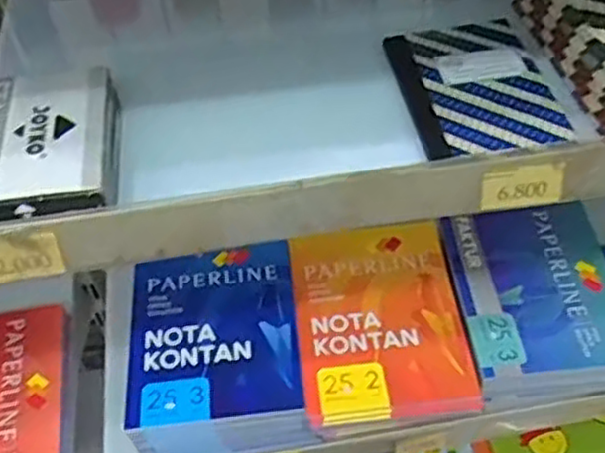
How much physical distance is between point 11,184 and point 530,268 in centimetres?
51.4

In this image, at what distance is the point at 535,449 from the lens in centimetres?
98.4

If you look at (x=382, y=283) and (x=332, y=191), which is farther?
(x=382, y=283)

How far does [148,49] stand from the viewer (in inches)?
31.21

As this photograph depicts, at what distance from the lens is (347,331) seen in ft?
2.278

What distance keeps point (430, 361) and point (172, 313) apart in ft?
0.840

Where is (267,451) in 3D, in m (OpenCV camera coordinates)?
(-0.033, 0.212, 0.669)

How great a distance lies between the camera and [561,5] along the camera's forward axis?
0.496m

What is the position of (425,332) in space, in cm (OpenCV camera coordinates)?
(12.0, 10.3, 69.1)

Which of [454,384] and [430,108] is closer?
[430,108]

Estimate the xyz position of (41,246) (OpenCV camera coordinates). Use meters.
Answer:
(-0.148, 0.011, 0.410)

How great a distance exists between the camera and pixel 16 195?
401 millimetres

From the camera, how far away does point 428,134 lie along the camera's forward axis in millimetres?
471

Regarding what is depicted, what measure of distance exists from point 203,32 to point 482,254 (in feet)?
1.230

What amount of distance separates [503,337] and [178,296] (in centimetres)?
32.2

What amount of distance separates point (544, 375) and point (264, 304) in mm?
272

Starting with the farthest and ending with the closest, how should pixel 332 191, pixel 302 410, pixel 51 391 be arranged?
pixel 51 391
pixel 302 410
pixel 332 191

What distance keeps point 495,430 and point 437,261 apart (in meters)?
0.181

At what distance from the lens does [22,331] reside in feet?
2.458

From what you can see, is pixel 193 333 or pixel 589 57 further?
pixel 193 333

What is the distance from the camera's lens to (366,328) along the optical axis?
696 millimetres

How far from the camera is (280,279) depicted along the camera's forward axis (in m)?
0.723

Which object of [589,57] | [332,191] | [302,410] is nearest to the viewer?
[332,191]
